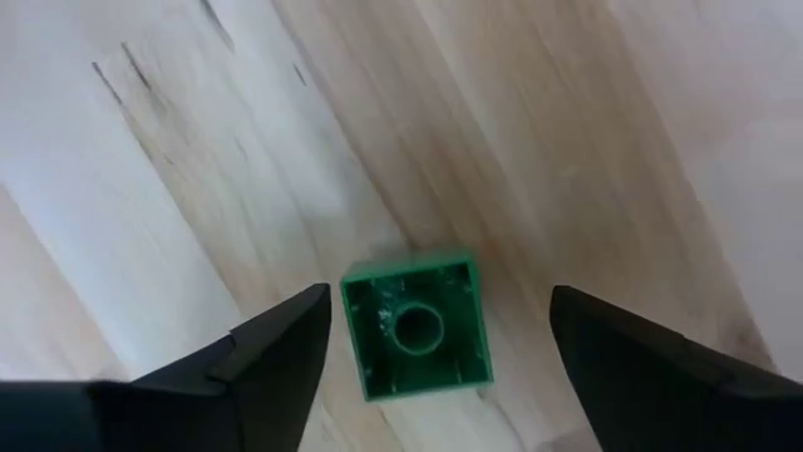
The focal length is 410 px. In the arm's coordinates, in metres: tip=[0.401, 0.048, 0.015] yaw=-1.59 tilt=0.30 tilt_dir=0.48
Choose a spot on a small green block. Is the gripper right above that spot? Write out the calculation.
Small green block: pixel (410, 295)
Spot straight below the gripper: (442, 300)
Offset right in the image: about -0.007 m
Offset up in the image: about 0.004 m
Image right, in the arm's axes = (cos(yaw), sin(yaw)) = (cos(-1.59), sin(-1.59)) = (-0.019, -1.000)
Image up, in the arm's axes = (-sin(yaw), cos(yaw)) = (1.000, -0.019)
Move = offset right * image right + offset up * image up = -0.007 * (-0.019, -1.000) + 0.004 * (1.000, -0.019) = (0.004, 0.007) m
New position = tip + move = (0.401, 0.048) + (0.004, 0.007) = (0.405, 0.055) m
Distance to move = sqrt(0.004^2 + 0.007^2) = 0.008 m
Lined up (within 0.02 m)? 0.008 < 0.02, so yes
